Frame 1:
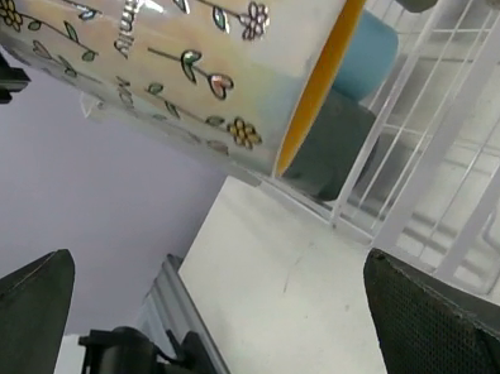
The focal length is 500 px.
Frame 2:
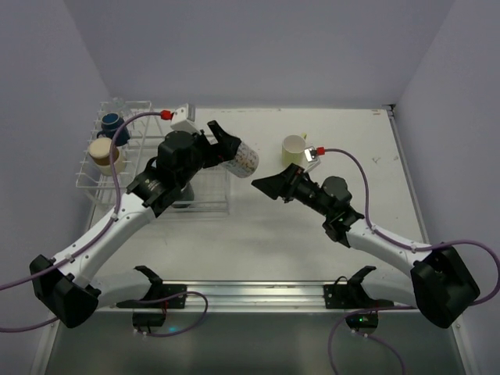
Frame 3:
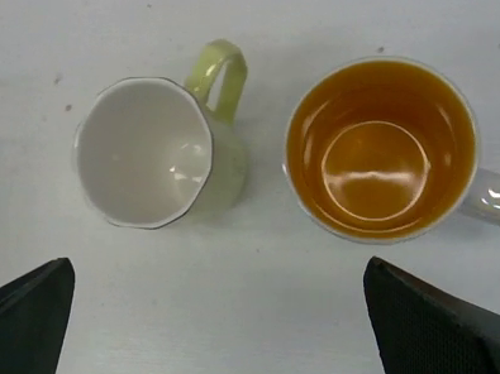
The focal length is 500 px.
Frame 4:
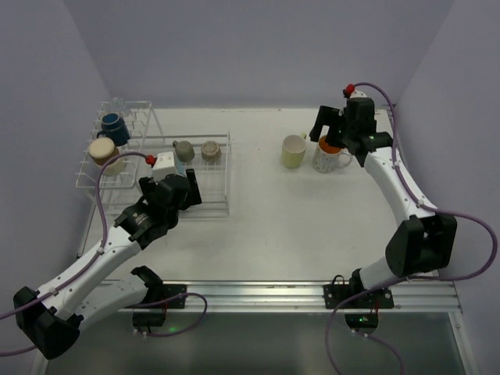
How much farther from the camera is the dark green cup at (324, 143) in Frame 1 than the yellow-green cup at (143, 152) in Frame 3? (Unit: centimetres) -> 5.8
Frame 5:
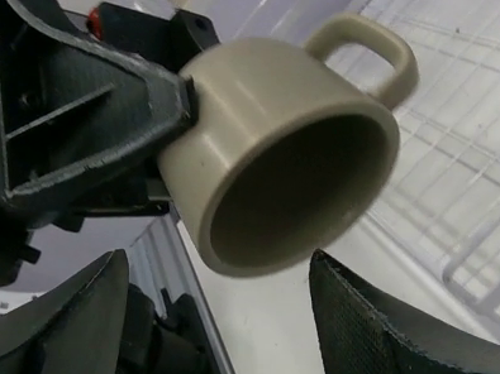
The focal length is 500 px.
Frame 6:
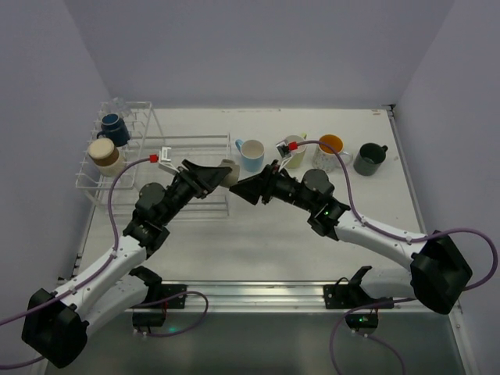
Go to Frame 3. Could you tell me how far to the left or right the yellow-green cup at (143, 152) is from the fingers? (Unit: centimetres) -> left 4.9
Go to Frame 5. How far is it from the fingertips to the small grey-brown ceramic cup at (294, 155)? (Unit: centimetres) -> 4.3
